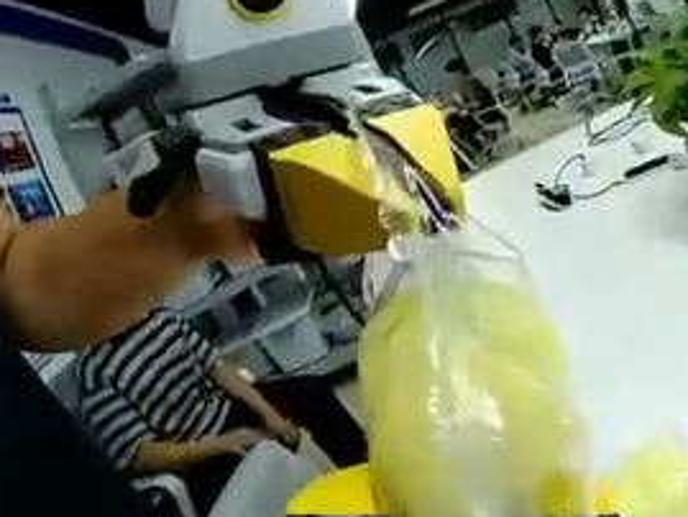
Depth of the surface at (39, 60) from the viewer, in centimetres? 249.6 centimetres from the camera.
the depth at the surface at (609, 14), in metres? The depth is 4.702 metres.
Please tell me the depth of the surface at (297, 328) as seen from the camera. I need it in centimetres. That's 261.9 centimetres.
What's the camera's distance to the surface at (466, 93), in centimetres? Roughly 519.0 centimetres.
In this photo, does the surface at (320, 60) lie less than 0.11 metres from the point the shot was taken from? Nope
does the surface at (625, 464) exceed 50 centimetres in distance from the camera Nope
